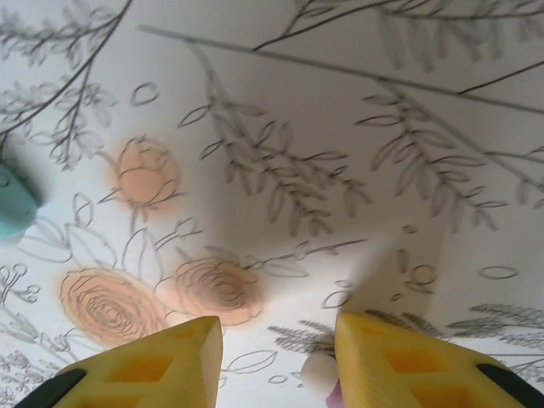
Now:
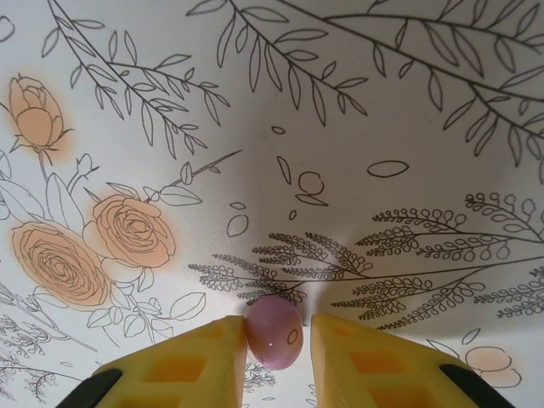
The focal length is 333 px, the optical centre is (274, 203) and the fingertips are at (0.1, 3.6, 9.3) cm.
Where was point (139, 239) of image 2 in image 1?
[222, 299]
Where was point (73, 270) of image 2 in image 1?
[128, 318]
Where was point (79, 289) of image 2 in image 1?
[128, 335]
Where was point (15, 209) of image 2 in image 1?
[80, 255]
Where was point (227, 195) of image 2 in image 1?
[336, 274]
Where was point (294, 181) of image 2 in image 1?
[408, 271]
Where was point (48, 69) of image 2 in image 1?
[179, 138]
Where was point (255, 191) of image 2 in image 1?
[366, 274]
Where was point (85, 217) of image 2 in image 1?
[165, 272]
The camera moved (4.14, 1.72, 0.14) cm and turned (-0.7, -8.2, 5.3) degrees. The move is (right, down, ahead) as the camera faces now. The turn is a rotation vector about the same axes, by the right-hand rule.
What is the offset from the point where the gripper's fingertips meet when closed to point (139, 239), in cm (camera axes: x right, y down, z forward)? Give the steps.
In image 1: (222, 299)
Lens distortion: small
With the camera's turn undone = (222, 299) rotated by (0.7, 8.2, -5.3) degrees = (279, 296)
Shift in x = 279 − 139 = 140 px
Pixels from centre = 279 − 274 = 5 px
Depth = (focal length × move right − pixels from centre × move ahead) / shift = (333 × 4.14 − 5 × 0.14) / 140 = (1378.62 − 0.7) / 140 = 1377.92 / 140 = 9.8 cm
Right of the camera = (x − centre x) × depth / focal length = (139 − 274) × 9.8 / 333 = -4.0 cm
Down from the camera = (y − centre y) × depth / focal length = (239 − 203) × 9.8 / 333 = 1.1 cm
Offset = (right, down, depth) − fingertips = (-4.0, 1.1, 9.8) − (0.1, 3.6, 9.3) = (-4.1, -2.5, 0.5) cm
Between the fingers? no
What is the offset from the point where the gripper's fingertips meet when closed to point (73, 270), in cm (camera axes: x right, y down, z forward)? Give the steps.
In image 1: (128, 318)
Lens distortion: small
With the camera's turn undone = (128, 318) rotated by (0.7, 8.2, -5.3) degrees = (192, 318)
Shift in x = 192 − 73 = 119 px
Pixels from centre = 192 − 274 = -82 px
Depth = (focal length × move right − pixels from centre × move ahead) / shift = (333 × 4.14 − (-82) × 0.14) / 119 = (1378.62 − (-11.48)) / 119 = 1390.1 / 119 = 11.7 cm
Right of the camera = (x − centre x) × depth / focal length = (73 − 274) × 11.7 / 333 = -7.1 cm
Down from the camera = (y − centre y) × depth / focal length = (270 − 203) × 11.7 / 333 = 2.4 cm
Offset = (right, down, depth) − fingertips = (-7.1, 2.4, 11.7) − (0.1, 3.6, 9.3) = (-7.2, -1.2, 2.4) cm
Between the fingers? no
